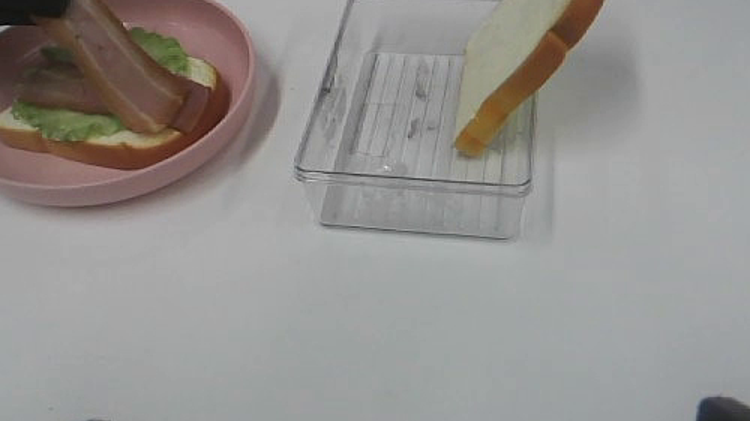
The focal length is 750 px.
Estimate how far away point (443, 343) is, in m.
0.394
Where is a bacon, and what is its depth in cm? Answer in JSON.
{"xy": [141, 92], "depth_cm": 47.1}
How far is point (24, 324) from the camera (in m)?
0.417
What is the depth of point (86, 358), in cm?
40.1
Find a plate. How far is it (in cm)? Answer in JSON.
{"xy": [210, 35], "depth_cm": 54.7}
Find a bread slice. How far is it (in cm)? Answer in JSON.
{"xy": [543, 15], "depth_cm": 41.8}
